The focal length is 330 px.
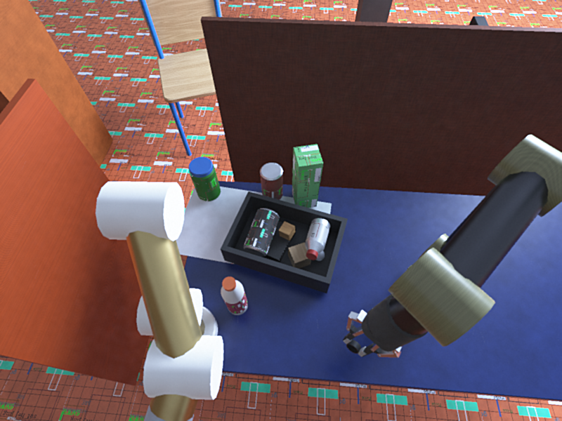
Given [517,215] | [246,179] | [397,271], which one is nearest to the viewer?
[517,215]

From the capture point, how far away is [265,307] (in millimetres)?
868

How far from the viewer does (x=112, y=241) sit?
120.3cm

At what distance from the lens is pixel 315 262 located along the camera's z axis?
933 millimetres

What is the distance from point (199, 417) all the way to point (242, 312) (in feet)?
2.79

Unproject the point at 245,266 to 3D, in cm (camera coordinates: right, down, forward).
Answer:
(-10.0, 15.9, 92.6)

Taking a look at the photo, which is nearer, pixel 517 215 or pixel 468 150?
pixel 517 215

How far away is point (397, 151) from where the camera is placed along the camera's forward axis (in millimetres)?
1362

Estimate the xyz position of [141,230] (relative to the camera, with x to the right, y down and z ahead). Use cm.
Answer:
(-21.0, 3.0, 49.7)

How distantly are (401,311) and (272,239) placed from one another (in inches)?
20.46

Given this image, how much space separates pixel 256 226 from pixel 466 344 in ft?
1.98

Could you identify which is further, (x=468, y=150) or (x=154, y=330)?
(x=468, y=150)

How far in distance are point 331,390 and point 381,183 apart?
95.4 centimetres

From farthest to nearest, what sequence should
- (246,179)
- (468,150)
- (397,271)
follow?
(246,179) → (468,150) → (397,271)

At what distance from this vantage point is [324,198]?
3.452ft

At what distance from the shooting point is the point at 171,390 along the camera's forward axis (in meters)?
0.50

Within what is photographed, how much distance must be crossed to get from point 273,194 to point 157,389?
621 mm

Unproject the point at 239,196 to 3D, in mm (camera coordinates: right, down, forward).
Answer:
(-132, -44, 1059)

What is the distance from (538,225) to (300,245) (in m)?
0.73

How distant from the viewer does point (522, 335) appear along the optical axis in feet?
2.71

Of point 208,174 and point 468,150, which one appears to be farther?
point 468,150

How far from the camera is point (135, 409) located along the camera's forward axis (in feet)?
4.63

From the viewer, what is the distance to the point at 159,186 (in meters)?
0.51
